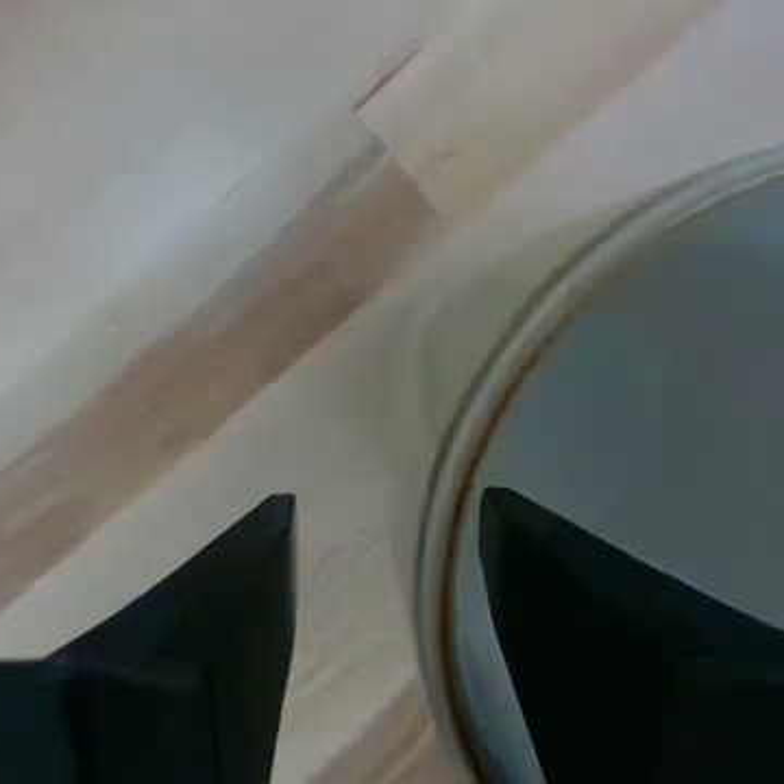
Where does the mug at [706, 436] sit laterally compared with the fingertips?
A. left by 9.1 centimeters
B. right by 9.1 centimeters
B
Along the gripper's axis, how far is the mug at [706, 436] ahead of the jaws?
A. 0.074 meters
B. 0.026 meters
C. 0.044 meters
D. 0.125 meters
A
